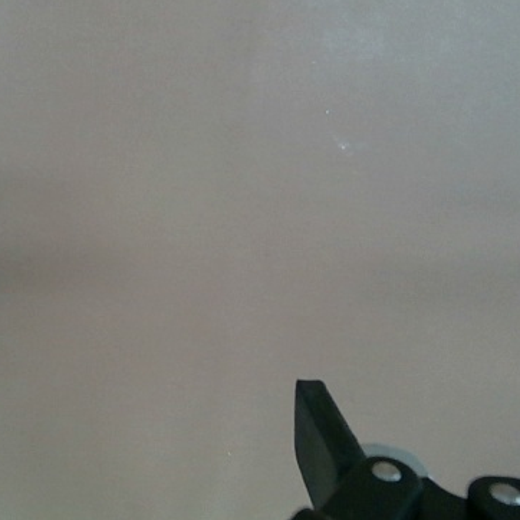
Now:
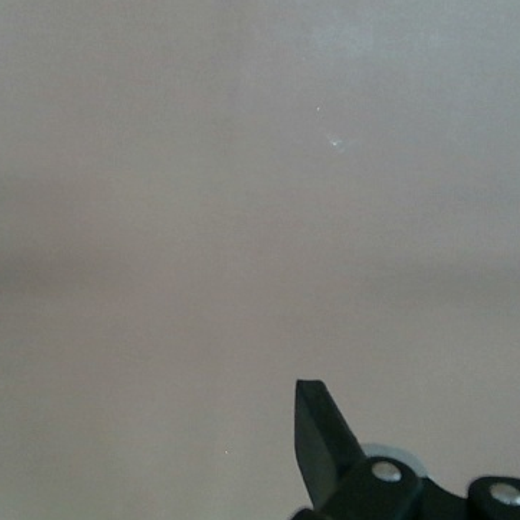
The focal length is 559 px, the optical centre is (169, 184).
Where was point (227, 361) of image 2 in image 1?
[232, 362]
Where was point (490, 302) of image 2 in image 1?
[495, 307]
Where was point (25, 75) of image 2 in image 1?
[34, 73]
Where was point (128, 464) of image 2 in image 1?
[131, 465]
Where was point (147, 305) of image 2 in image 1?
[152, 305]
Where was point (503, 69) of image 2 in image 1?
[512, 75]
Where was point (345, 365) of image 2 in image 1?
[349, 368]
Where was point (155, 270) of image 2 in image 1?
[162, 271]
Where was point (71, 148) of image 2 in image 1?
[79, 147]
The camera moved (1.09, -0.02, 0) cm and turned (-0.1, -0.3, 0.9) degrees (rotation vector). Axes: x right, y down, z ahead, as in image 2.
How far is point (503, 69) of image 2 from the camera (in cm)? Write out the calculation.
Same point in image 1: (512, 75)
Lens distortion: small
Corrected for the turn = (512, 75) rotated by (0.1, 0.3, -0.9) degrees = (514, 68)
Disparity in x = 514 − 503 = 11 px
Pixels from centre = 514 − 169 = 345 px
Depth = (focal length × move right − pixels from centre × move ahead) ÷ disparity = (559 × 1.09 − 345 × 0) ÷ 11 = (609.31 − 0) ÷ 11 = 609.31 ÷ 11 = 55.4 cm
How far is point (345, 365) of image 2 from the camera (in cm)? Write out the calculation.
Same point in image 1: (349, 368)
Lens distortion: small
Corrected for the turn = (349, 368) rotated by (0.1, 0.3, -0.9) degrees = (355, 364)
Disparity in x = 355 − 345 = 10 px
Pixels from centre = 355 − 169 = 186 px
Depth = (focal length × move right − pixels from centre × move ahead) ÷ disparity = (559 × 1.09 − 186 × 0) ÷ 10 = (609.31 − 0) ÷ 10 = 609.31 ÷ 10 = 60.9 cm
